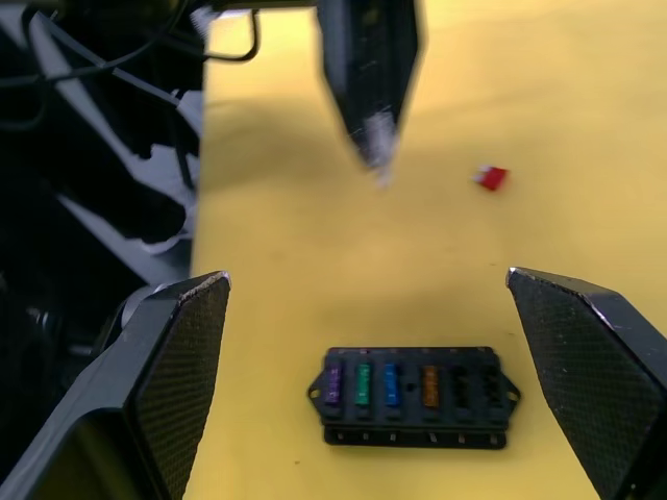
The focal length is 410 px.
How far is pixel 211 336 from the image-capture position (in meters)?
0.090

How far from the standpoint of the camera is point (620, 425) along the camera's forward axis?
6.5 centimetres

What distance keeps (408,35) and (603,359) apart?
0.100 metres

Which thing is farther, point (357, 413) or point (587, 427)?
point (357, 413)

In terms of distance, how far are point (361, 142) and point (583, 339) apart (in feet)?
0.240

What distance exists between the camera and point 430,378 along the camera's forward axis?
7.88 inches

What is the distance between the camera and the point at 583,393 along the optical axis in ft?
0.248

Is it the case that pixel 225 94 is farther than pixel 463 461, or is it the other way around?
pixel 225 94

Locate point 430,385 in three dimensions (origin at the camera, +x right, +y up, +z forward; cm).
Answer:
(4.5, -6.6, 19.8)

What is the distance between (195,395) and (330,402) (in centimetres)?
13.3

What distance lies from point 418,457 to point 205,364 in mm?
157

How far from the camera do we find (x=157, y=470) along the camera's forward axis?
0.207 ft

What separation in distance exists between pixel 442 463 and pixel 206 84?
1.173 feet

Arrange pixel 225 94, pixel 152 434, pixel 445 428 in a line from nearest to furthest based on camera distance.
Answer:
1. pixel 152 434
2. pixel 445 428
3. pixel 225 94

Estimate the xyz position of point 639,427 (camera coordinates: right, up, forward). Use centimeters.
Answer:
(4.5, -2.7, 6.1)

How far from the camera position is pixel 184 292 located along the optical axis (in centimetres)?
7.9

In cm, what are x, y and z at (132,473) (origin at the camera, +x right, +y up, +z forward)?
(-3.1, -3.4, 6.1)

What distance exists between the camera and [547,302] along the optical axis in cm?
8.7

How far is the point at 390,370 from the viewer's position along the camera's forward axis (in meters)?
0.204

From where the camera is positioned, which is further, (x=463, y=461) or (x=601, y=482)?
(x=463, y=461)

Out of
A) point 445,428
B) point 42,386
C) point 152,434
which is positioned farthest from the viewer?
point 42,386

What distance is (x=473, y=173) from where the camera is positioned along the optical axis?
277 millimetres
